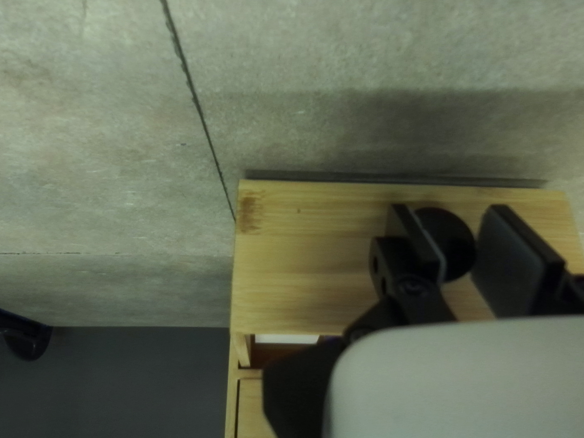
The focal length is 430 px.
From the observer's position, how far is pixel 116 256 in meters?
0.323

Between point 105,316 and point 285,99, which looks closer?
point 285,99

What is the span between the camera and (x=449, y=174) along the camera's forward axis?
0.211 metres

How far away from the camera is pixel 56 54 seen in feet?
0.455

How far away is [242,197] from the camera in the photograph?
0.642ft

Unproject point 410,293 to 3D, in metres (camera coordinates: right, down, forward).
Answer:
(0.030, 0.019, 0.113)

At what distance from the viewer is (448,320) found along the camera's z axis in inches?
3.95

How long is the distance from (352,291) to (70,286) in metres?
0.326

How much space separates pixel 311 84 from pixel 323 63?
10 millimetres

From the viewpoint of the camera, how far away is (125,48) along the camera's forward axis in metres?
0.137

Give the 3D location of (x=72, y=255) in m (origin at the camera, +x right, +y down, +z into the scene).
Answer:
(-0.165, 0.028, 0.320)

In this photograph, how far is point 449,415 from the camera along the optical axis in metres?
0.066

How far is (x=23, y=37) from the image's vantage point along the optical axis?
13.2 cm

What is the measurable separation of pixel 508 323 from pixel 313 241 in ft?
0.361

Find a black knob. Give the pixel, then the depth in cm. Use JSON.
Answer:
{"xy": [448, 241], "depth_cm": 16.4}

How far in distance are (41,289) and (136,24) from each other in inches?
14.47

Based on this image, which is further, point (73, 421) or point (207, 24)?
point (73, 421)
